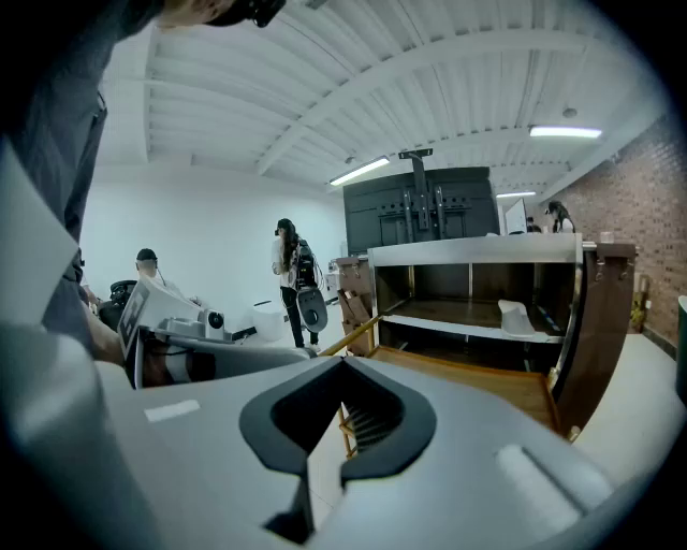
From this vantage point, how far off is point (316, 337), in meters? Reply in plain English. The camera is 1.77 m from point (316, 337).
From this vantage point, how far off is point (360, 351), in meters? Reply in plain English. The camera is 0.87 m from point (360, 351).
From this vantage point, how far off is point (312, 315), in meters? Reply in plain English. The camera is 1.52 m from point (312, 315).
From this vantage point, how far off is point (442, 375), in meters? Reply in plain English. The camera is 0.44 m from point (442, 375).
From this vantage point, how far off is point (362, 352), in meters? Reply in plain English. The camera is 0.86 m from point (362, 352).
